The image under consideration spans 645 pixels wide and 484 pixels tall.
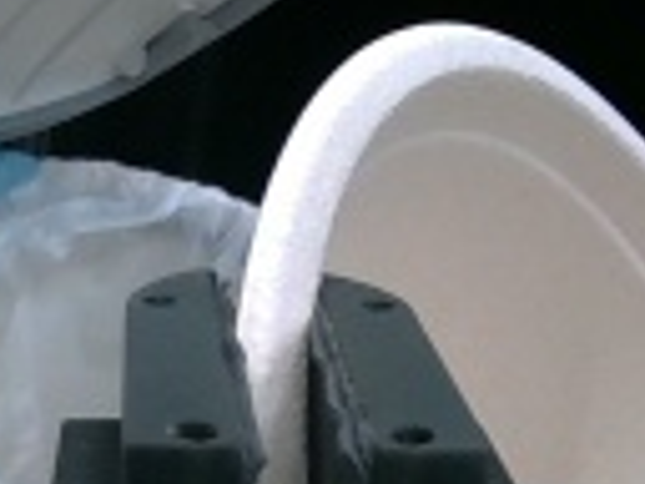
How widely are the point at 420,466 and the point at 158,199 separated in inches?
12.30

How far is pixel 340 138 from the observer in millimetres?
139

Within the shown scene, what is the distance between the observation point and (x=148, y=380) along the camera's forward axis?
0.092m

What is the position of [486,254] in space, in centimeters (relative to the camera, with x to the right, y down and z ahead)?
(3.0, 0.3, 20.9)

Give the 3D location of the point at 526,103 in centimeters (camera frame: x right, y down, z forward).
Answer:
(3.4, -2.3, 19.9)

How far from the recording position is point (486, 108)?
196 mm

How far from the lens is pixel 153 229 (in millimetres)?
382

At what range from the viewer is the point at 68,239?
1.200ft

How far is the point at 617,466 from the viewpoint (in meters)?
0.220

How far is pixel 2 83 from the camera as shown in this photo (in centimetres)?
33.6

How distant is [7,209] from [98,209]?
0.033 metres

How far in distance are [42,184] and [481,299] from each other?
0.670ft

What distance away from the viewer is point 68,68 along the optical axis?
0.354 meters

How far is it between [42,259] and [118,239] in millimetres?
29

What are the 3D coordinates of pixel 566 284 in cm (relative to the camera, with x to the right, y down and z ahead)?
(4.6, 0.9, 21.8)

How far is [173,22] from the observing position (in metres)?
0.365
